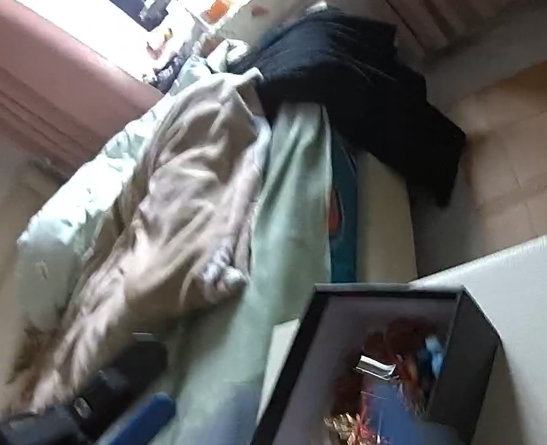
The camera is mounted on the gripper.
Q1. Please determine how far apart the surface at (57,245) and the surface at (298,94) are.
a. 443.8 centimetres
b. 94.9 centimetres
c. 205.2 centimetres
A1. b

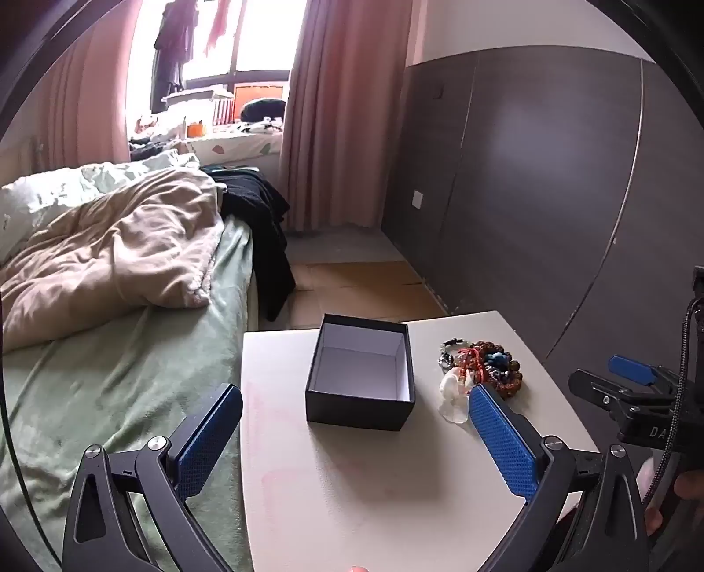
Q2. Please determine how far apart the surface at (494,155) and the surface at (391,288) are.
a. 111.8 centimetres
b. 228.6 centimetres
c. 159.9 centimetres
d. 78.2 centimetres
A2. d

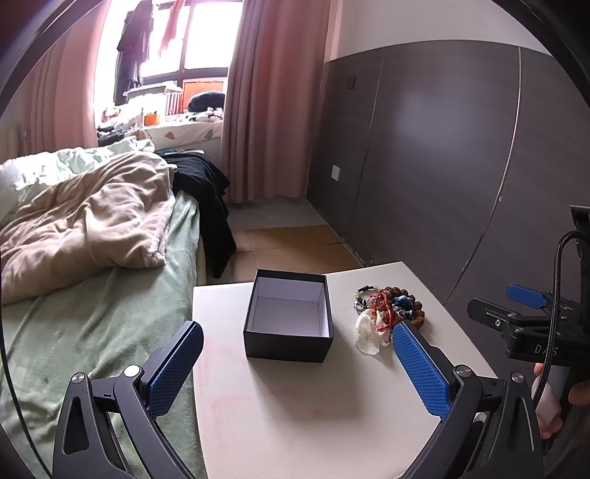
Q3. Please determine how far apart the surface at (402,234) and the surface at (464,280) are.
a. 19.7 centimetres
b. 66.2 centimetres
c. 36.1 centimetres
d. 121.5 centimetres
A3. c

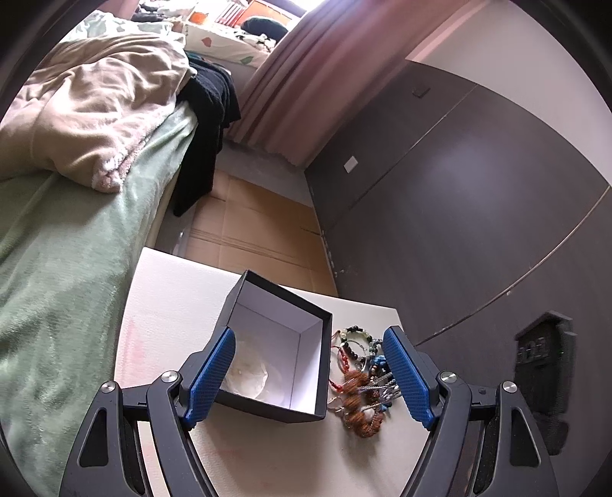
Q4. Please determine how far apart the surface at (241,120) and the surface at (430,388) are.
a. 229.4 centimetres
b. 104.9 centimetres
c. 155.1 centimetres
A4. c

